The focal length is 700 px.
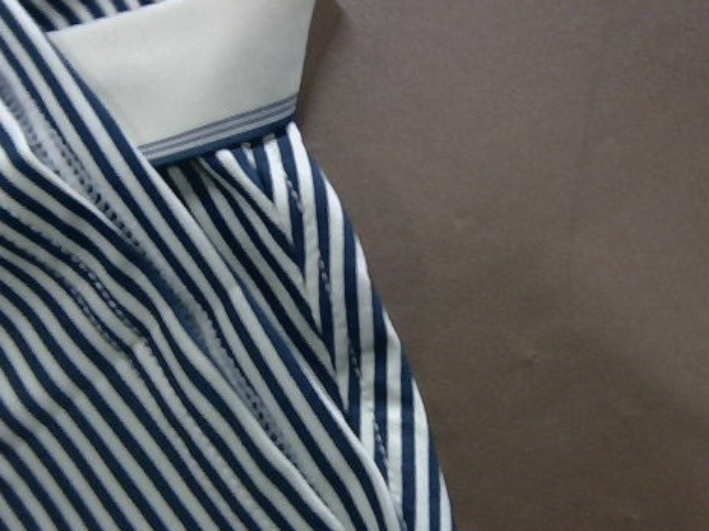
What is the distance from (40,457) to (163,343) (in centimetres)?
4.1

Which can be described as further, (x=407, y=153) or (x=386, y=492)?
(x=407, y=153)

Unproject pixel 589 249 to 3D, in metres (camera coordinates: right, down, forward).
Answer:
(0.055, -0.004, 0.162)

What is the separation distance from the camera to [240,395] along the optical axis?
0.161 m

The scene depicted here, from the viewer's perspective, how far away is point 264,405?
0.159 m

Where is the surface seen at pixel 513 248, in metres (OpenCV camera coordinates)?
(0.037, -0.004, 0.164)

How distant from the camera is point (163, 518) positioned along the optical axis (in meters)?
0.162

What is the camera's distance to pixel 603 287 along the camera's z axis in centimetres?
16.0

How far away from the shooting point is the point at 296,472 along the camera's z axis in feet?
0.516

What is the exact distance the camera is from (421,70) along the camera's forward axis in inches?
6.75

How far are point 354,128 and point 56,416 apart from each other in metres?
0.099

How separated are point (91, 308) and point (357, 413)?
68mm

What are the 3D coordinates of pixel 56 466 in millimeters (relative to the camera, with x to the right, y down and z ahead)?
(-70, 48, 167)

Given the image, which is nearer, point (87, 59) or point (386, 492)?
point (386, 492)

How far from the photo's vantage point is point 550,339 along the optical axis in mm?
161

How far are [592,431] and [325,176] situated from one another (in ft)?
0.276

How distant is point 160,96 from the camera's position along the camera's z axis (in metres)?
0.165

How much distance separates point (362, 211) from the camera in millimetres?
169

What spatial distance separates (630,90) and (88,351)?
0.467ft

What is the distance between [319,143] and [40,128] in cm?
6.6
